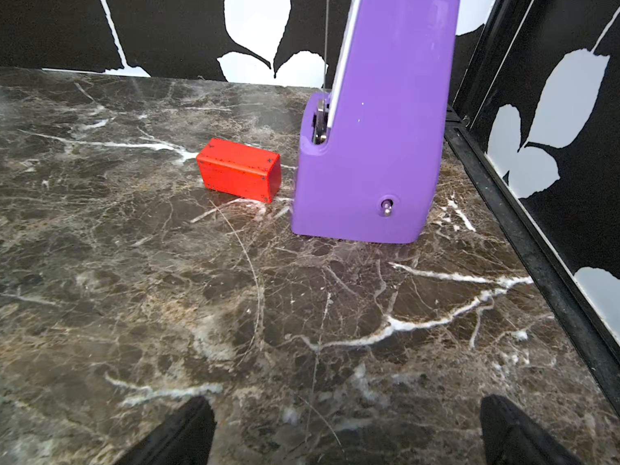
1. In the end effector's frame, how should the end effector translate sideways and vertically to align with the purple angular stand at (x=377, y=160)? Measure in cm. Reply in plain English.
The in-plane displacement from the gripper axis to the purple angular stand at (x=377, y=160) amounts to 2 centimetres right and 6 centimetres up.
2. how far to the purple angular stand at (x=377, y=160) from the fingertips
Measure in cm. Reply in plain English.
Right now, the purple angular stand at (x=377, y=160) is 13 centimetres from the gripper tips.
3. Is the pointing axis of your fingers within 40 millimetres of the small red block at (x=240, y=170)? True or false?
false
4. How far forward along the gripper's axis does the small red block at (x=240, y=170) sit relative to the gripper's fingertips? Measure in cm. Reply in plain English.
Looking down the gripper's axis, the fingertips are behind the small red block at (x=240, y=170) by 15 centimetres.
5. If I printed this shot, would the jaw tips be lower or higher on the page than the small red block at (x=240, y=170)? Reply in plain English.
In the shot, the jaw tips appear lower than the small red block at (x=240, y=170).
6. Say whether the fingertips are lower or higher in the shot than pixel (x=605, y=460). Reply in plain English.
In the shot, the fingertips appear higher than pixel (x=605, y=460).
